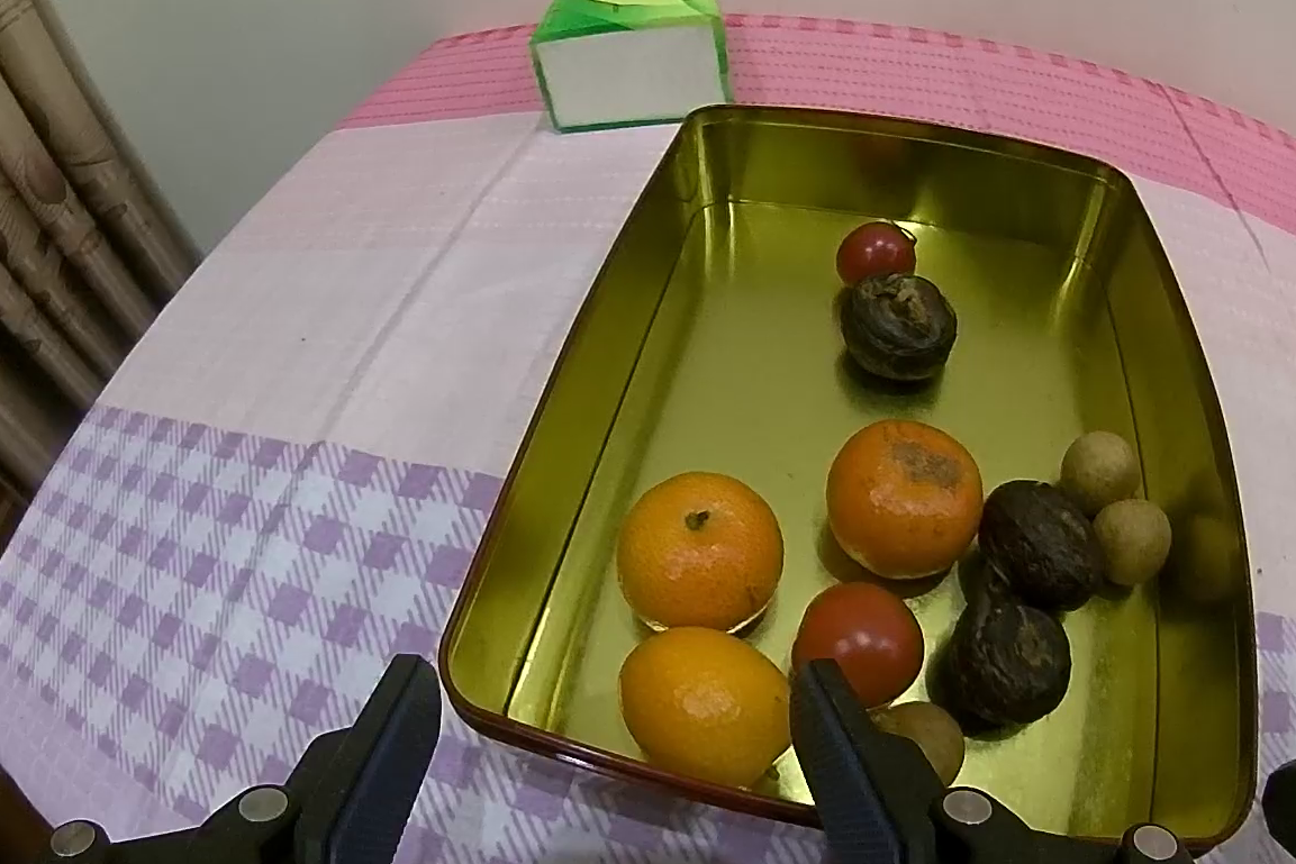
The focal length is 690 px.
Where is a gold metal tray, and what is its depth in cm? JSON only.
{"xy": [705, 356], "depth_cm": 23.0}
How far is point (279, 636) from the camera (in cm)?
19.9
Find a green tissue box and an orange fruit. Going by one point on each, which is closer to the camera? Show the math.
Green tissue box: pixel (630, 47), depth ≈ 29.6 cm
Orange fruit: pixel (698, 555), depth ≈ 15.6 cm
Compare the depths: 15.6 < 29.6
Closer to the camera: orange fruit
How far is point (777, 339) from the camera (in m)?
0.230
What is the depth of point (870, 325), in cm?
20.2
